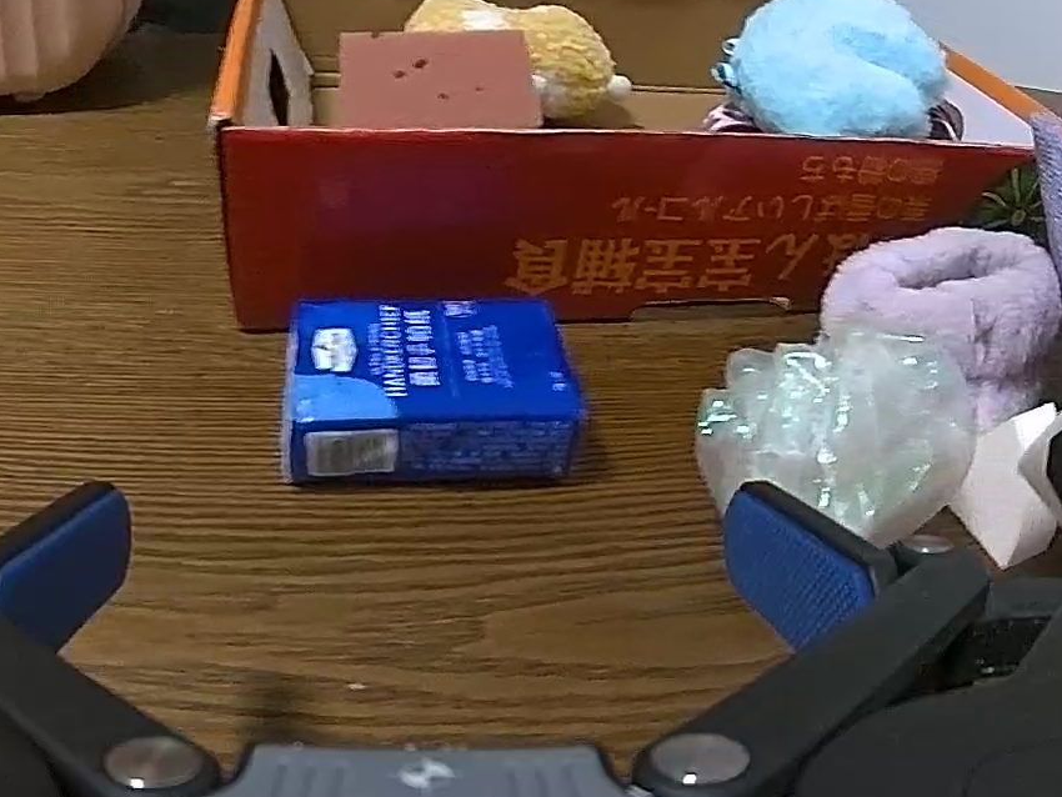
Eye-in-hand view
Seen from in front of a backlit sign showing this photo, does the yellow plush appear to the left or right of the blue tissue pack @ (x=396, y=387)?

right

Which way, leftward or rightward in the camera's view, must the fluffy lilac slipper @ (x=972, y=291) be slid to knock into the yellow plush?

leftward

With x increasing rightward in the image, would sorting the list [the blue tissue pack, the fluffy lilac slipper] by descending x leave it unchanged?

no

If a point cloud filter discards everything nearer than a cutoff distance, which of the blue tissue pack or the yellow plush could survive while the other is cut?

the yellow plush

